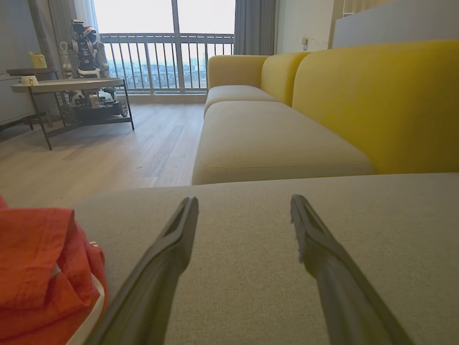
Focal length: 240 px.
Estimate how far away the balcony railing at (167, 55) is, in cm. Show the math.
Physical size ≈ 74.3 cm
Edge pixels: (167, 33), (167, 92)
Size in pixels = 92 - 33 = 59 px
Distance = focal length * physical size / size in pixels = 240 * 74.3 / 59 = 302.2 cm
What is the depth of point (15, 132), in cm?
200.2
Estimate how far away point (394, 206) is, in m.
0.388
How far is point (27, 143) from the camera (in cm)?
175.5
